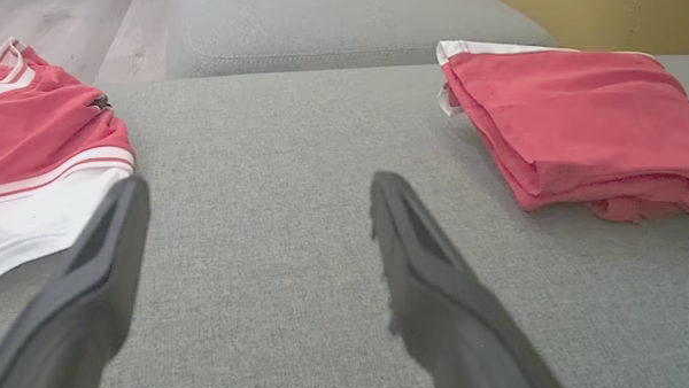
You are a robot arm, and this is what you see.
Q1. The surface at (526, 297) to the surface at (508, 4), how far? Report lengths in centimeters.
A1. Best guess: 80.1 centimeters.

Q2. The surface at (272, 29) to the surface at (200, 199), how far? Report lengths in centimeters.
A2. Best guess: 45.2 centimeters.

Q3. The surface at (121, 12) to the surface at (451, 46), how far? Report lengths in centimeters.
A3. Best guess: 189.9 centimeters.

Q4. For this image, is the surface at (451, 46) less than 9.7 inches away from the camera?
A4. Nope.

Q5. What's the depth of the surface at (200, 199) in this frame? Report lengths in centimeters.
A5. About 35.9 centimeters.

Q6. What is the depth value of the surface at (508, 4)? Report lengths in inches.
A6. 39.1 inches from the camera.

